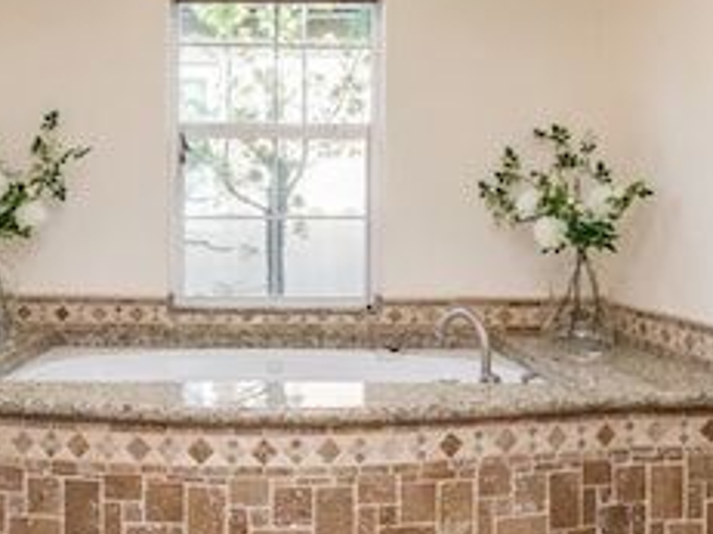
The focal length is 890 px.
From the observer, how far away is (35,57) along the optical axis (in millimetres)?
3339

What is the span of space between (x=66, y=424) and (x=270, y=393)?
0.51m

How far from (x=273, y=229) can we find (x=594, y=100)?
136 centimetres

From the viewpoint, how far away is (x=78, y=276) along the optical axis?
339 cm

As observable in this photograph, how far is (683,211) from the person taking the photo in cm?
300

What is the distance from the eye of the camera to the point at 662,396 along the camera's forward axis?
2.40m

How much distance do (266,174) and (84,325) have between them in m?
0.93

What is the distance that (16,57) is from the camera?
131 inches

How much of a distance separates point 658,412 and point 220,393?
3.75ft

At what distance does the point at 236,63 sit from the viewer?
349 centimetres

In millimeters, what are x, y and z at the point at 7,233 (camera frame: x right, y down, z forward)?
(-1272, -127, 3127)

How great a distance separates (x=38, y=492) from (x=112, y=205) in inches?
59.0

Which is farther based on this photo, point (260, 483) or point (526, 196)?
point (526, 196)

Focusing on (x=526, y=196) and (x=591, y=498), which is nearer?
(x=591, y=498)

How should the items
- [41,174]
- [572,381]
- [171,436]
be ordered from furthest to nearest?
[41,174], [572,381], [171,436]

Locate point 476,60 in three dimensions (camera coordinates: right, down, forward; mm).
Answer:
(459, -816, 3490)

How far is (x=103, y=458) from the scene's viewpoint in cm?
213

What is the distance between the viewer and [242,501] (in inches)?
83.6

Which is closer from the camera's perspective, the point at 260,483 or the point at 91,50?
the point at 260,483

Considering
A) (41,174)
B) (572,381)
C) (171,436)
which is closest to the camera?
(171,436)

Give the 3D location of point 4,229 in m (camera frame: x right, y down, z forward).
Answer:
(-1.28, -0.14, 3.11)

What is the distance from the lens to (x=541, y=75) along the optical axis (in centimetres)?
351

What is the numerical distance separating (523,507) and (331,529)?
19.3 inches
